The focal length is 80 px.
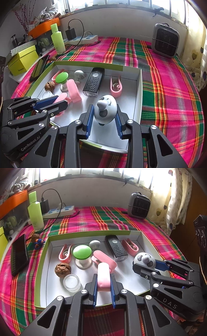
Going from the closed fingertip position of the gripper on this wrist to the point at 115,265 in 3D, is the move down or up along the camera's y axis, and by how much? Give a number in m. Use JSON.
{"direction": "up", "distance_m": 0.018}

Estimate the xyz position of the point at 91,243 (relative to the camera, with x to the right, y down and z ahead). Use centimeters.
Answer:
(-2.4, -2.4, 16.2)

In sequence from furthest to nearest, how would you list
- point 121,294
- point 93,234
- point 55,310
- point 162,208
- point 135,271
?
1. point 162,208
2. point 93,234
3. point 135,271
4. point 121,294
5. point 55,310

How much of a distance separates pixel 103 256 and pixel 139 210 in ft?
1.109

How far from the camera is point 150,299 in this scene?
0.197 ft

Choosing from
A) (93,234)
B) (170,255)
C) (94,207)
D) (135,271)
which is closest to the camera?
(135,271)

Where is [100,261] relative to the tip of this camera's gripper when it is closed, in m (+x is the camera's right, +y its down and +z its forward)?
(-0.005, -0.026, 0.006)

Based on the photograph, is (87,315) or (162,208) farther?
(162,208)

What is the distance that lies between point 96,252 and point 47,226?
0.800ft

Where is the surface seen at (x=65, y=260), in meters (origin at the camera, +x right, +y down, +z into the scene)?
(-0.071, 0.009, 0.136)

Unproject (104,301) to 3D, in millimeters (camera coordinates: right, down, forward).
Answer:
(2, 74, 114)

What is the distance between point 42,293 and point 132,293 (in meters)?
0.132

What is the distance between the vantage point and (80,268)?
0.481 ft

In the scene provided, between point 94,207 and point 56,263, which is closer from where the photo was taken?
point 56,263

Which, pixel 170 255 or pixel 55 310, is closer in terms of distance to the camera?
pixel 55 310

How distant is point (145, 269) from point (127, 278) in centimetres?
4.2

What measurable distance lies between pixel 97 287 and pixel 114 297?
3.3 centimetres

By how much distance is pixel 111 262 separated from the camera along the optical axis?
0.136 meters

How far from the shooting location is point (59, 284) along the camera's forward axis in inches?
4.70

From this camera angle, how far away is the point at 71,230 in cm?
22.1

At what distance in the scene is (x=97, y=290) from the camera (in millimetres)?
96

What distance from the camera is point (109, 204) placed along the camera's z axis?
475mm

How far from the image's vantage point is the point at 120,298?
7.1 cm

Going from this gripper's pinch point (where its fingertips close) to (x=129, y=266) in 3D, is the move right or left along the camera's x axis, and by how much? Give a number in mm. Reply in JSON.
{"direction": "right", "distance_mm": 57}

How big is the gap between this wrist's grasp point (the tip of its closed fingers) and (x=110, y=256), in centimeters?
5.7

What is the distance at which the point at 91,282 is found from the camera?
97 mm

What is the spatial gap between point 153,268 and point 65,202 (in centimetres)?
55.9
